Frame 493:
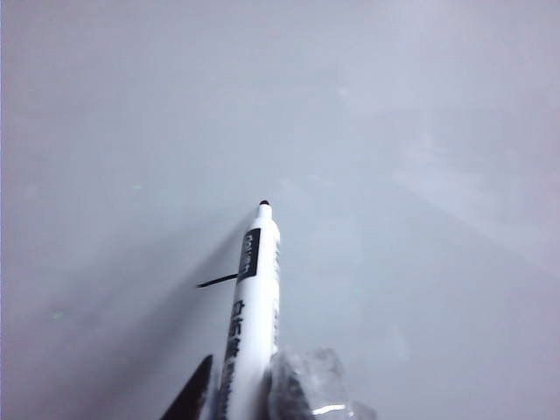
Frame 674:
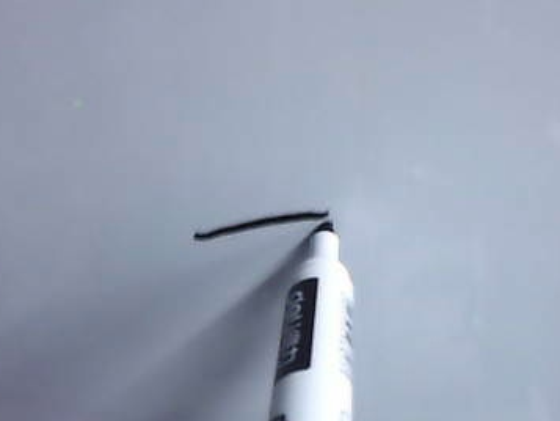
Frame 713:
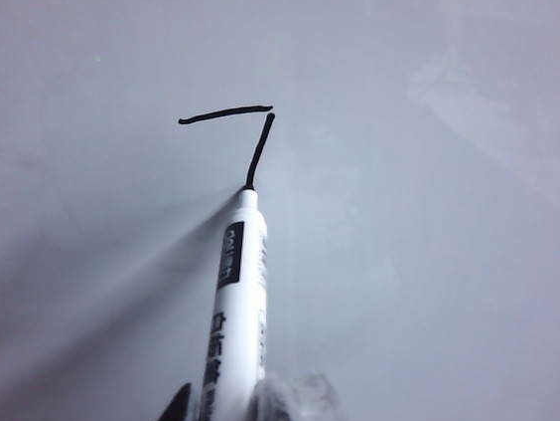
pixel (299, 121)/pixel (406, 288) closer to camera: pixel (299, 121)
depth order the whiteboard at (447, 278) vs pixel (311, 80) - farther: whiteboard at (447, 278)
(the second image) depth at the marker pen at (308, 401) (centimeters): 12
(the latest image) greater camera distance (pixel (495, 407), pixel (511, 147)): pixel (495, 407)
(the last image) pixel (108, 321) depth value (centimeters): 19
